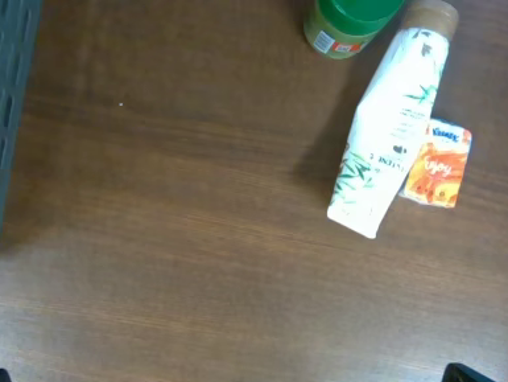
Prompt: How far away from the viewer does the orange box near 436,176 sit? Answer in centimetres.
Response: 40.0 centimetres

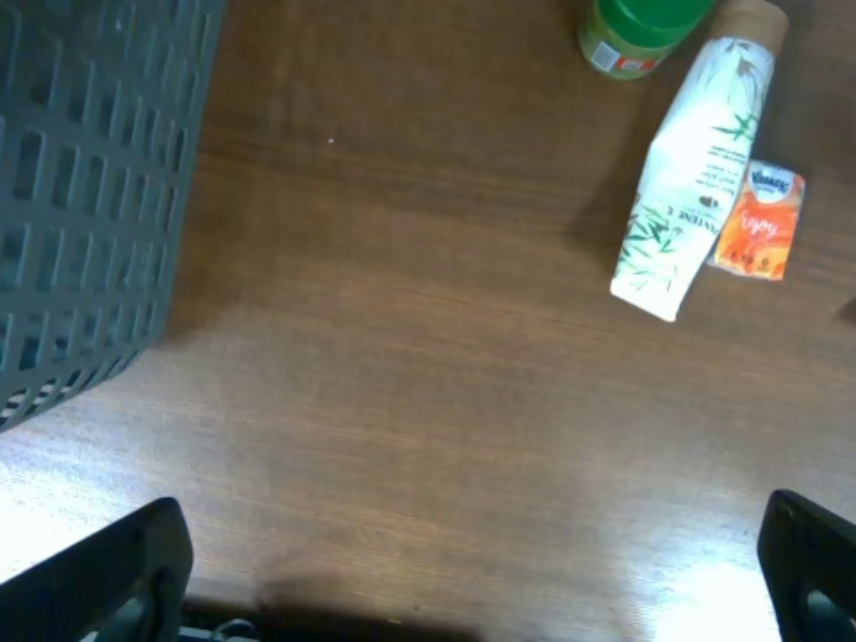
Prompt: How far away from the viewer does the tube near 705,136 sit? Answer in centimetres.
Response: 38.5 centimetres

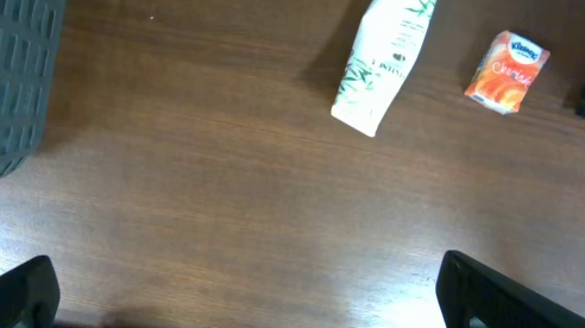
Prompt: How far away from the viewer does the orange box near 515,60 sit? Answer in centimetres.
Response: 39.8 centimetres

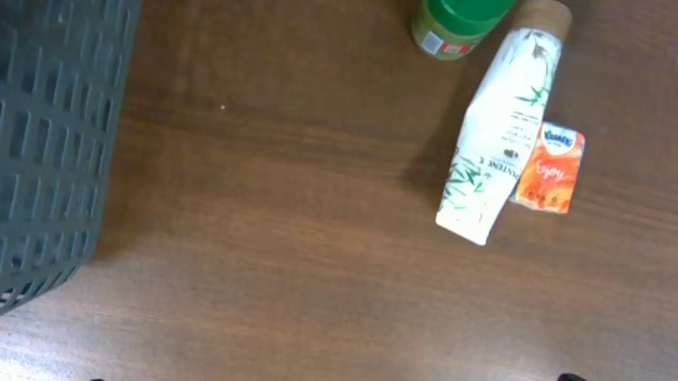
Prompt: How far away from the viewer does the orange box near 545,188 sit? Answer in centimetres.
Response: 40.0 centimetres

